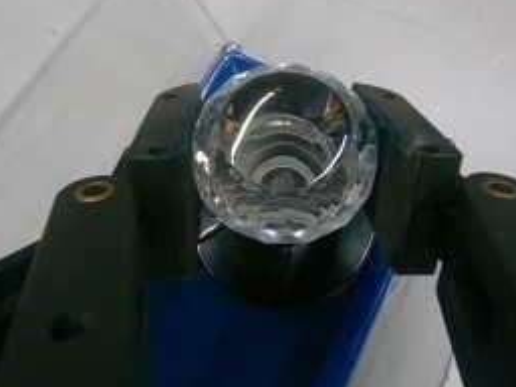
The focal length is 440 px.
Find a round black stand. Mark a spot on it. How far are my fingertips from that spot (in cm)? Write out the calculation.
Where the fingertips would meet: pixel (273, 132), depth ≈ 10.8 cm
Round black stand: pixel (285, 277), depth ≈ 11.2 cm
Forward = object depth - fingertip depth = 11.2 - 10.8 = 0.4 cm
Right of the fingertips ≈ 0.3 cm
Down from the fingertips ≈ 3.7 cm
Straight-line distance = √(forward² + right² + down²) = √(0.4² + 0.3² + 3.7²) = 3.7 cm
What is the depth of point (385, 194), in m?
0.091
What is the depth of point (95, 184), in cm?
8.0
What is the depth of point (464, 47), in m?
0.170
